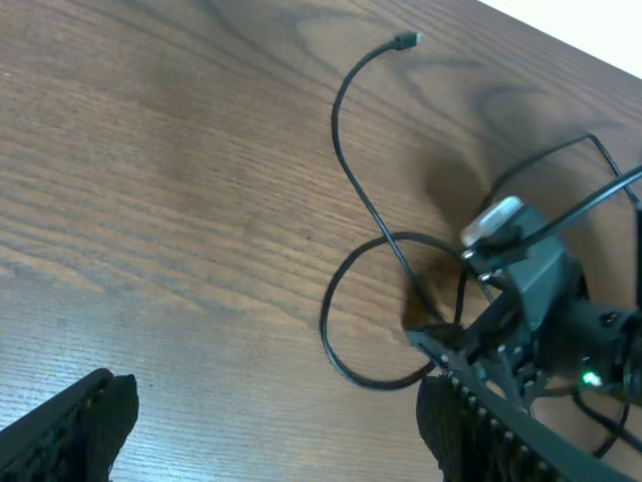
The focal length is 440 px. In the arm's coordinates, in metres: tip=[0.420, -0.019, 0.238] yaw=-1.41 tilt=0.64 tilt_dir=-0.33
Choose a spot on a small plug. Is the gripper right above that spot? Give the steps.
Small plug: at (405, 40)
Where the gripper would land: (169, 314)
Gap right in the image ≈ 0.207 m
Gap up in the image ≈ 0.251 m
Image right, in the arm's axes = (cos(yaw), sin(yaw)) = (cos(-1.41), sin(-1.41)) = (0.160, -0.987)
Image up, in the arm's axes = (-sin(yaw), cos(yaw)) = (0.987, 0.160)
Move = gap right × image right + gap up × image up = 0.207 × (0.160, -0.987) + 0.251 × (0.987, 0.160) = (0.281, -0.164) m
Goal = tip + move = (0.420, -0.019) + (0.281, -0.164) = (0.701, -0.183) m
Length of the move = √(0.281² + (-0.164)²) = 0.325 m
Lined up (within 0.02 m)? 0.325 ≥ 0.02, so no
